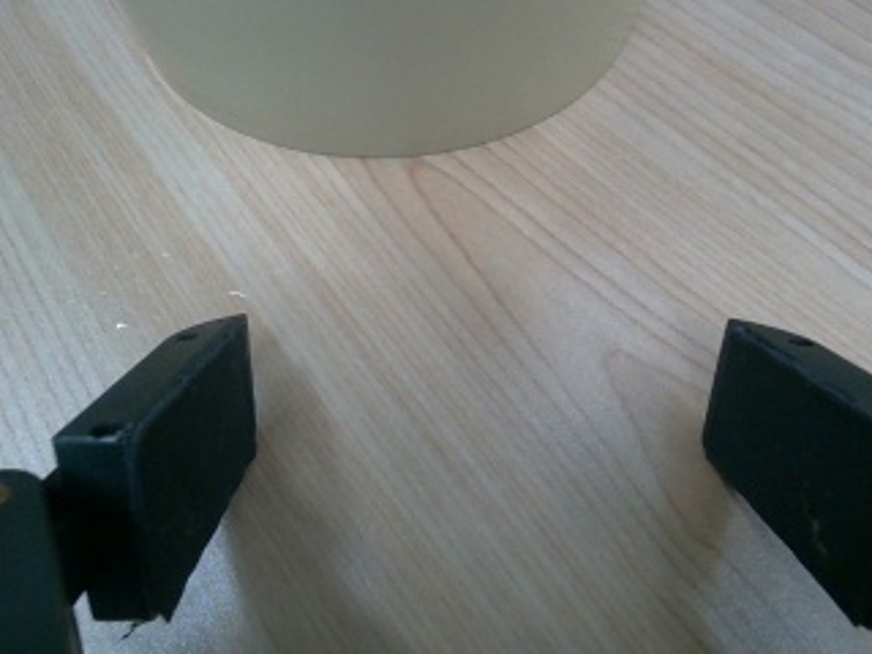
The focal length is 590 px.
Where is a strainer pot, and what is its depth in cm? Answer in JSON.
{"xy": [382, 69], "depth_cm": 11.1}
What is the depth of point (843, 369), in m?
0.072
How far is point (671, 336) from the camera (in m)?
0.111
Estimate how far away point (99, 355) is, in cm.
11.0
